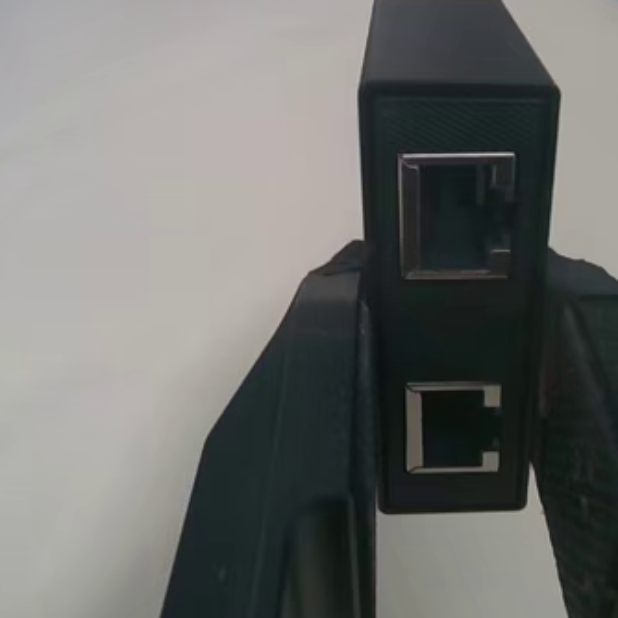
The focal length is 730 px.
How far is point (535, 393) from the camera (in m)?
0.083
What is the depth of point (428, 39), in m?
0.089
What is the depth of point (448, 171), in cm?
7.7
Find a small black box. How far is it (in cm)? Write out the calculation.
Position in the image: (457, 102)
Edges: (369, 253), (546, 253)
Span in the image = 546 − 369 = 177 px
Physical span ≈ 1.9 cm
Depth = focal length × physical span ÷ span in the image = 730 × 1.9 ÷ 177 = 7.8 cm
